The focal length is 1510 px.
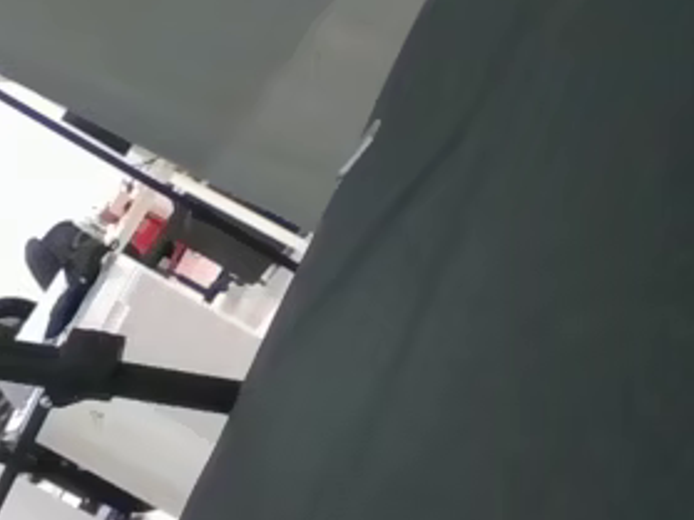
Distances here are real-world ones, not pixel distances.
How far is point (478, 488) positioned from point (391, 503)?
6.3cm

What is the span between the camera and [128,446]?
288.1cm

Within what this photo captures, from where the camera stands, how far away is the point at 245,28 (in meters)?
2.09

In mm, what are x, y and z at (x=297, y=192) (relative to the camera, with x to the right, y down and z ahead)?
(-77, -103, 2328)

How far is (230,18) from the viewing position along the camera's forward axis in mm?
2085

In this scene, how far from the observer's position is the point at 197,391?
0.80m

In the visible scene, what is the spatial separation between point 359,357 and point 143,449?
7.843ft

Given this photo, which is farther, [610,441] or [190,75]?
[190,75]

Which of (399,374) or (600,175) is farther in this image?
(399,374)

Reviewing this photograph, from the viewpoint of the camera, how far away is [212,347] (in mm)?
2603

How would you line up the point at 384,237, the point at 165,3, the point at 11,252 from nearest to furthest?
the point at 384,237 → the point at 165,3 → the point at 11,252

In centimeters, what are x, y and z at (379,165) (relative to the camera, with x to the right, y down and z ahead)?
(1.6, -4.7, 74.7)

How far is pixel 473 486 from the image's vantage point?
349 millimetres

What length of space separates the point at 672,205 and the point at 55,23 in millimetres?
1930

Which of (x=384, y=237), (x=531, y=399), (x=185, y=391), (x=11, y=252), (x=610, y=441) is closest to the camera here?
(x=610, y=441)

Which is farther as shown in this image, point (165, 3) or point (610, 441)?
point (165, 3)

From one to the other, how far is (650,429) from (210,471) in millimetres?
448

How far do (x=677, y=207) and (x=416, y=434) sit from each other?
0.393ft

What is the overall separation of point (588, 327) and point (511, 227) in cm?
11.2

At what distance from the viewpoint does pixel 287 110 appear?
219.8 cm

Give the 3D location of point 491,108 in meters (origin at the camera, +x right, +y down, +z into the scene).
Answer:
(0.055, -0.058, 0.573)

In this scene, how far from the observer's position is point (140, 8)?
211.1 centimetres

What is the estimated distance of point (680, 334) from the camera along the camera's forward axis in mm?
287
